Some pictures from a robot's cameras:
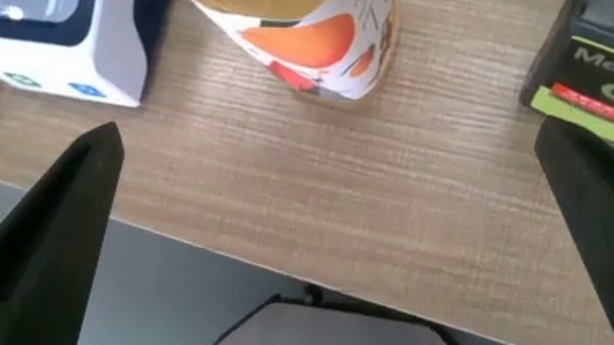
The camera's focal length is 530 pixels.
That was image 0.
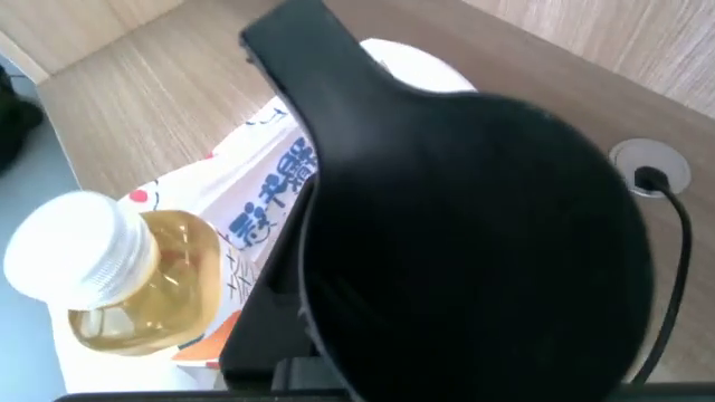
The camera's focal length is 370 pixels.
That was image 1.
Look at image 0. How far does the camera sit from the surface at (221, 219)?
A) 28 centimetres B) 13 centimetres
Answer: A) 28 centimetres
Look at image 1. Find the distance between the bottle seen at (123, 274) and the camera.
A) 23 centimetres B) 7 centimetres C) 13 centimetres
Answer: C) 13 centimetres
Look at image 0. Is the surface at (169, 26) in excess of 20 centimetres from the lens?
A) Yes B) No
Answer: A) Yes
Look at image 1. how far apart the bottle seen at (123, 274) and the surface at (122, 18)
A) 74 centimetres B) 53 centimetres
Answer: B) 53 centimetres
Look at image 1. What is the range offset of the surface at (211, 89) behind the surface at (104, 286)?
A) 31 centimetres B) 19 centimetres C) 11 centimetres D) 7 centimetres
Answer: A) 31 centimetres
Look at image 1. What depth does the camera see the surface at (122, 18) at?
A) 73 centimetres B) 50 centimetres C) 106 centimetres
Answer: B) 50 centimetres
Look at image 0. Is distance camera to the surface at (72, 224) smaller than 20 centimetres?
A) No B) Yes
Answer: B) Yes
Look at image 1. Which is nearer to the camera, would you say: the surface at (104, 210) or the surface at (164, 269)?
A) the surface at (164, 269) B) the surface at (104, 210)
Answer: B) the surface at (104, 210)
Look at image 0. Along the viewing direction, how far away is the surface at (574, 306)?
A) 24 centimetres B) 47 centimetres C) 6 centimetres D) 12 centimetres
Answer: A) 24 centimetres
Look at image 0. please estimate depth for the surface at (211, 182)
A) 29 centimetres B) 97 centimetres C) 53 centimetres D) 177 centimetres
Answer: A) 29 centimetres
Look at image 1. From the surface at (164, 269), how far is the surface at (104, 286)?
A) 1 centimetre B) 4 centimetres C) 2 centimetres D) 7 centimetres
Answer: C) 2 centimetres
